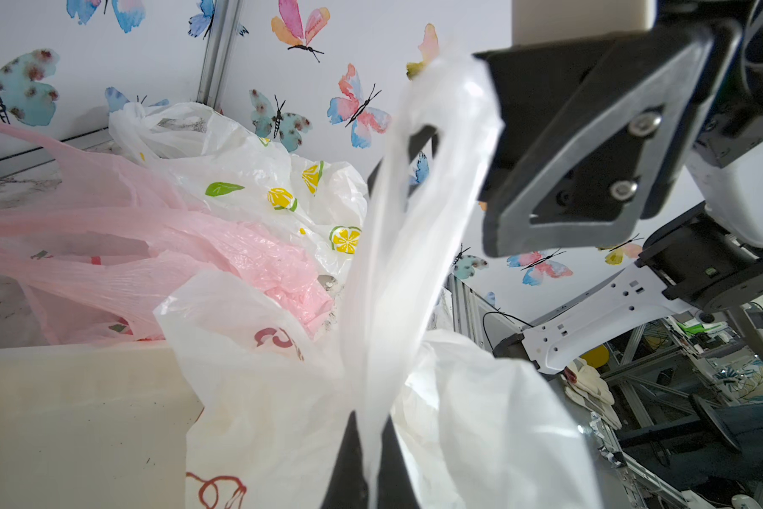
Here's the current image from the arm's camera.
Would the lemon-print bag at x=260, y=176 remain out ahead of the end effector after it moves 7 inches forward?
yes

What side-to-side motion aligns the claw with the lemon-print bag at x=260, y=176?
left 15.4 centimeters

